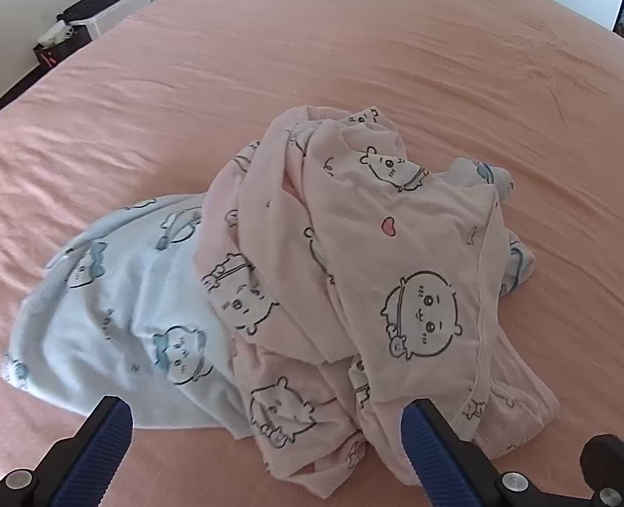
the pink bed @ (332, 45) z-depth (meters): 0.44
point-to-point distance the light blue garment @ (122, 318)–the pink bed @ (332, 45) (meters): 0.42
camera depth of the pale pink garment @ (369, 268) (meters): 0.16
